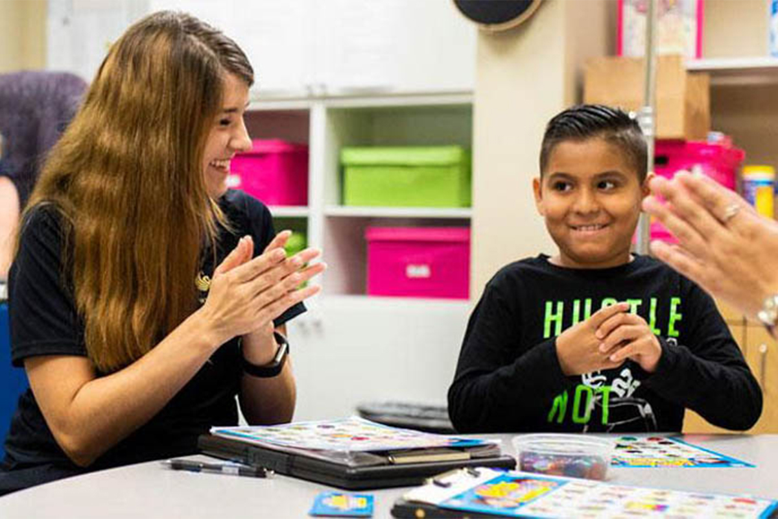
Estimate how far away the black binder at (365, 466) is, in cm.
182.5
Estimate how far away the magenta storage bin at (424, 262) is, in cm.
347.9
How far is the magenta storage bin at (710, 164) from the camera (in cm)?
328.6
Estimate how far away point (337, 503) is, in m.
1.605
